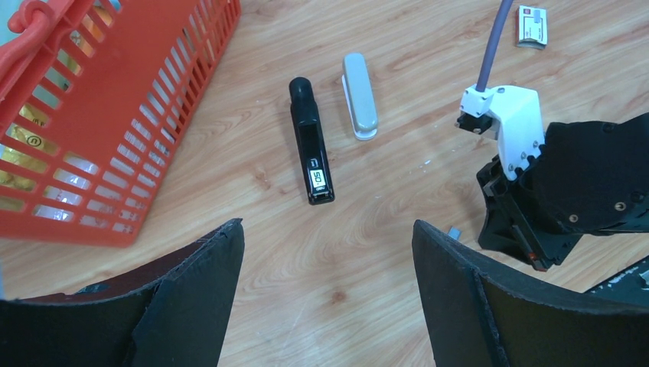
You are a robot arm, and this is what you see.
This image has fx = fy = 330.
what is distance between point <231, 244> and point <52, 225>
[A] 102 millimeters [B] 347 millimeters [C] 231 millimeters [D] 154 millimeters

[C] 231 millimeters

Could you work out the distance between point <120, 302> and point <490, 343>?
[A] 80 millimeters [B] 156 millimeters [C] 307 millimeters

[A] 80 millimeters

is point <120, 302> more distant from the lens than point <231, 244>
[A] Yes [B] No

[B] No

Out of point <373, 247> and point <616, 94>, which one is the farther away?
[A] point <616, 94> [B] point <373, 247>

[A] point <616, 94>

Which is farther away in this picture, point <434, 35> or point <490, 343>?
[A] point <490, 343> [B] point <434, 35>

[B] point <434, 35>

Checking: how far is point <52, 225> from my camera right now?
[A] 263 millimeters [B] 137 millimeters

[A] 263 millimeters

